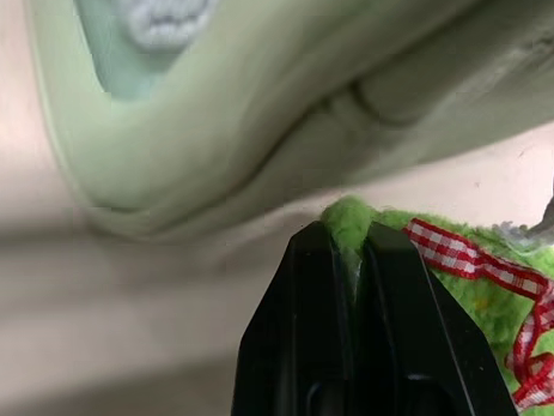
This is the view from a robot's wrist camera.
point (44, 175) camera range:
0.097 m
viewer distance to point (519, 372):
0.088 m
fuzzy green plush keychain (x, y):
(518, 374)
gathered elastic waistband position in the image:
Gathered elastic waistband not visible
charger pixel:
Not visible
